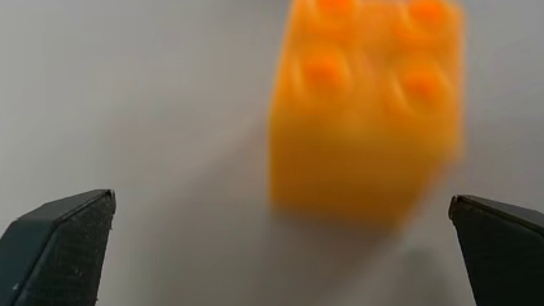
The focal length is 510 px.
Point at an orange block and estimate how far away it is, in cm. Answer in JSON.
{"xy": [366, 103], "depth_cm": 8.8}
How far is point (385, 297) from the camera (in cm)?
10.1
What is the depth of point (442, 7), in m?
0.097
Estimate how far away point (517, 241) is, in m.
0.077
